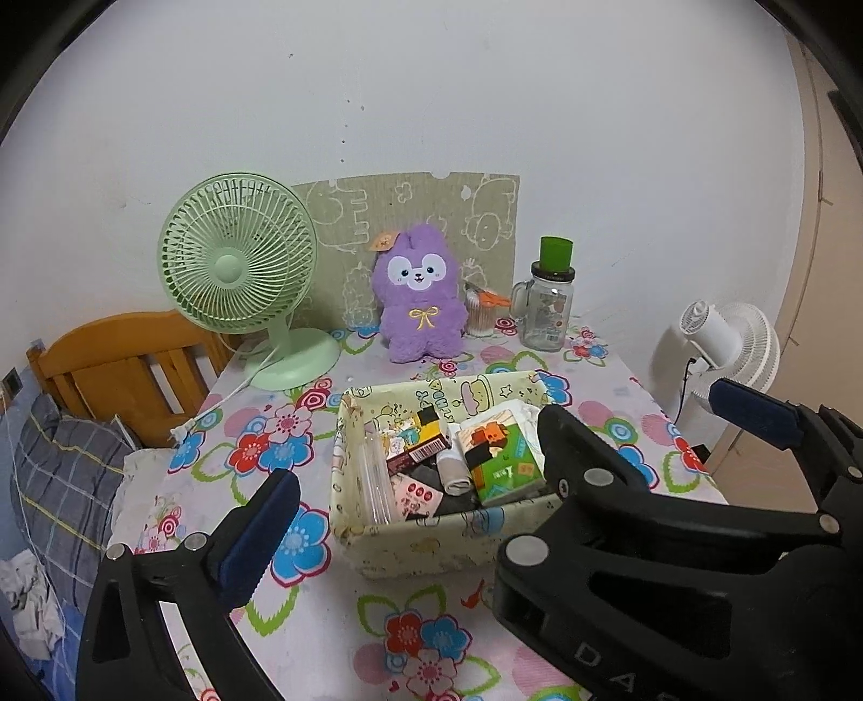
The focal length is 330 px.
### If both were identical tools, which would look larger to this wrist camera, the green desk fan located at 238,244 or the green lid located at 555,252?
The green desk fan.

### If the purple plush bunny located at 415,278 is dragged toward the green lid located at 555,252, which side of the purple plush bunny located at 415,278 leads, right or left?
Right.

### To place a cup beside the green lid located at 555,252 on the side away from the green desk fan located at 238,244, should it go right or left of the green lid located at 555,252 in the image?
Right.

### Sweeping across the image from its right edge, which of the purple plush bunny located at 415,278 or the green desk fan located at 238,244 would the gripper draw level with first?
The purple plush bunny.

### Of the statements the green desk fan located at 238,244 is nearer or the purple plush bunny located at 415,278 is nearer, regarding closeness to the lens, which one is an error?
The purple plush bunny is nearer.

